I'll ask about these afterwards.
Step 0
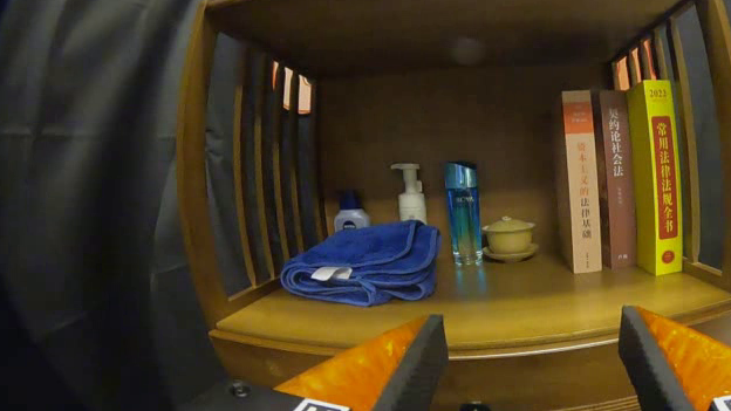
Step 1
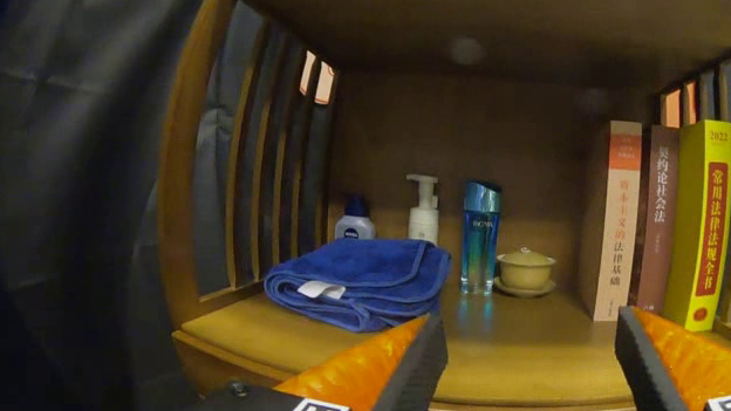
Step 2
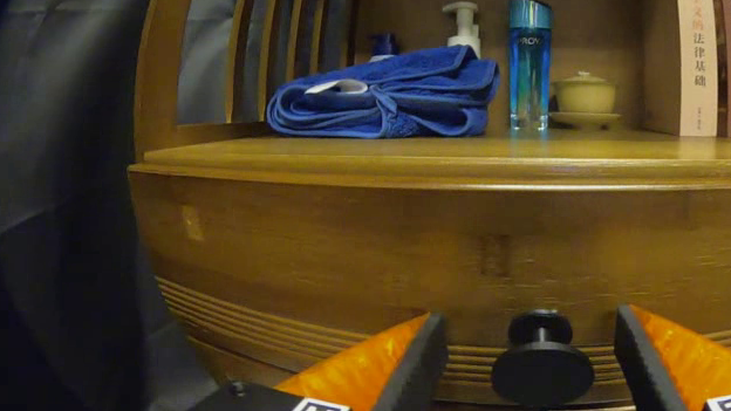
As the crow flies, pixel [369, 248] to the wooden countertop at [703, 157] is 175 millimetres.
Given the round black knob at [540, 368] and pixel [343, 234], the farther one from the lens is pixel [343, 234].
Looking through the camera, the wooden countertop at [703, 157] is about 128 millimetres away.
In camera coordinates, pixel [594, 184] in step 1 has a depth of 461 millimetres.
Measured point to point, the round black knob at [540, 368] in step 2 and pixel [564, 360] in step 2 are 10 millimetres apart.
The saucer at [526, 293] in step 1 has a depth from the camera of 520 millimetres.
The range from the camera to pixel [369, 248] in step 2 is 193 millimetres.
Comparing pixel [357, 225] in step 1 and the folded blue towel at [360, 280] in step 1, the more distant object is pixel [357, 225] in step 1.
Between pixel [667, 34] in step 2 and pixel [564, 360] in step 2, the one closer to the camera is pixel [564, 360] in step 2.
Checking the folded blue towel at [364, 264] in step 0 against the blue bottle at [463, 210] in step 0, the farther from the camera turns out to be the blue bottle.
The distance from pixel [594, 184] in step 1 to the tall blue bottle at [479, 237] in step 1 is 196 millimetres.
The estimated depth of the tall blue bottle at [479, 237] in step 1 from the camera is 566 millimetres.
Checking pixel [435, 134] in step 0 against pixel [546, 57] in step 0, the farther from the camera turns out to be pixel [435, 134] in step 0.
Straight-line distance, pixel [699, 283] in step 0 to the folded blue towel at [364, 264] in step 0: 417 millimetres.
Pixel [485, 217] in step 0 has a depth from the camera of 683 millimetres.
